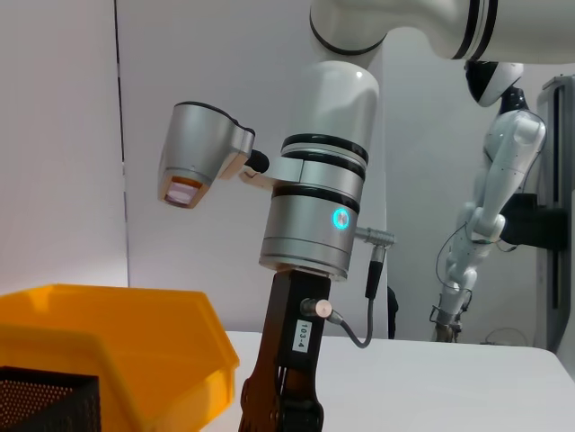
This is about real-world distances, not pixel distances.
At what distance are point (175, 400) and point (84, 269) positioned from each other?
40.8cm

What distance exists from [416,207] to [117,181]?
203.0 centimetres

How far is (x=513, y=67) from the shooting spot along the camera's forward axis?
6.178 feet

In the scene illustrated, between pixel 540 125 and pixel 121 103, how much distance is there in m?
1.38

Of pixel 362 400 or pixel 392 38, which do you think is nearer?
pixel 362 400

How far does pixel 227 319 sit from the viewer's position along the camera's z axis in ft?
2.75

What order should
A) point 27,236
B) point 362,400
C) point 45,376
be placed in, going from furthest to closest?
point 27,236 > point 362,400 > point 45,376

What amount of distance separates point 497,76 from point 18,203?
1.71 meters

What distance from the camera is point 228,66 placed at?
0.81 m

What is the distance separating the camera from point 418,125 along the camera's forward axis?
2627 mm

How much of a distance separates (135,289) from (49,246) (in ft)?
0.74

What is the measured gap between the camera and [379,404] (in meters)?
0.53

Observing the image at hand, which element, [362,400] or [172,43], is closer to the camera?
[362,400]

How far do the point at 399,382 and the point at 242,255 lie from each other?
33.1 cm

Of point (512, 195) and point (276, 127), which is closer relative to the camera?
point (276, 127)

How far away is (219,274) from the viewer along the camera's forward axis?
0.84 meters

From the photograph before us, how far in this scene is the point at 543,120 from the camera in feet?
6.14

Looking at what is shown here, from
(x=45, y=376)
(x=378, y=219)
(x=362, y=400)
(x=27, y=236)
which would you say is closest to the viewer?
(x=45, y=376)

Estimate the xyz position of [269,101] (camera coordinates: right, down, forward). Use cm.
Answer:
(-1.8, -17.3, 80.9)

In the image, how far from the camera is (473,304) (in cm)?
254.2

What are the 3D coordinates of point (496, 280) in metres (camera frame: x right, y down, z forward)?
(0.980, 0.283, 2.517)

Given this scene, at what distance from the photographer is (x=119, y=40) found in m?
0.84

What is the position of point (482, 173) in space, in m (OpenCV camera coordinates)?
(0.710, -0.160, 1.953)
